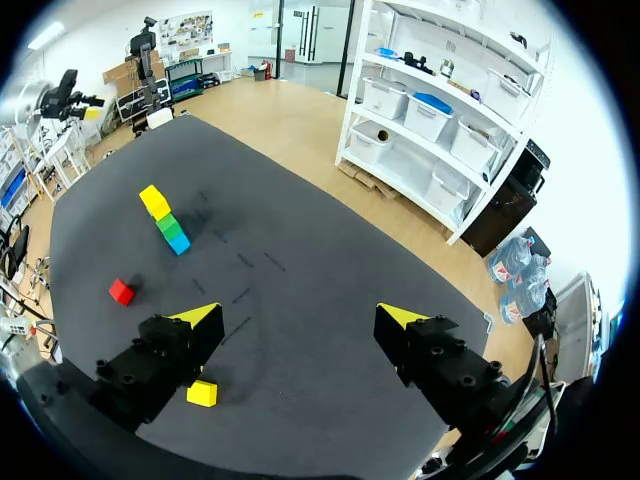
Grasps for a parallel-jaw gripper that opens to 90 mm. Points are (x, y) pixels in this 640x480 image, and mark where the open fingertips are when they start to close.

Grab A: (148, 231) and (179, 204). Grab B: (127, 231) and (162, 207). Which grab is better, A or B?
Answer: A

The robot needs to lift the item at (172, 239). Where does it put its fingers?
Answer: [[149, 224], [174, 204]]

